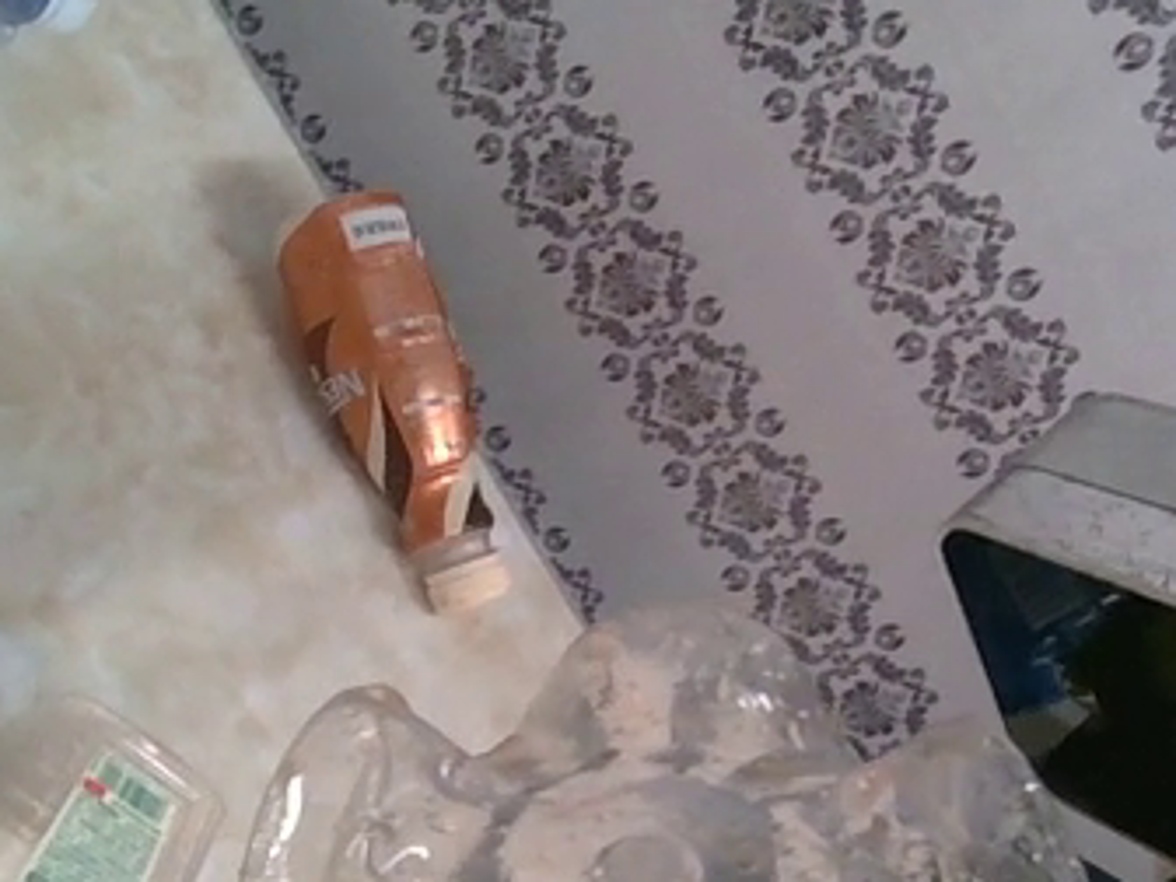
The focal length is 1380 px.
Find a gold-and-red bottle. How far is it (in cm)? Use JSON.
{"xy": [372, 334], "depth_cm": 53.0}
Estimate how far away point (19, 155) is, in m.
0.475
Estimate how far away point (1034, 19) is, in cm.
54.7
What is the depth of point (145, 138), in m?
0.531
